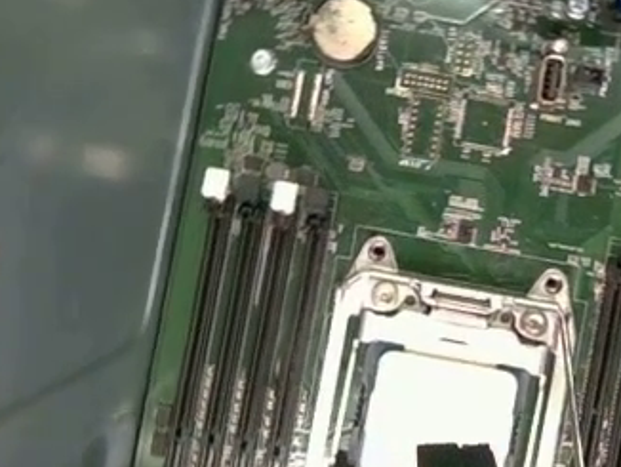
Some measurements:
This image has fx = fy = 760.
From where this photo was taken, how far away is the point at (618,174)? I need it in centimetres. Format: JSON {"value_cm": 22.7}
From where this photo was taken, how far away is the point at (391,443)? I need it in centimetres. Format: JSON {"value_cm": 23.1}
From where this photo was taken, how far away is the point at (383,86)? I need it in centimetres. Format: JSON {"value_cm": 23.5}
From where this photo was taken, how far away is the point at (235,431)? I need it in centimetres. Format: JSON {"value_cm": 24.2}
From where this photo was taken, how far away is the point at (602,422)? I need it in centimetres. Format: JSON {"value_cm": 22.8}
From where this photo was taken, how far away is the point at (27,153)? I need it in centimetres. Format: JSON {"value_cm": 14.9}
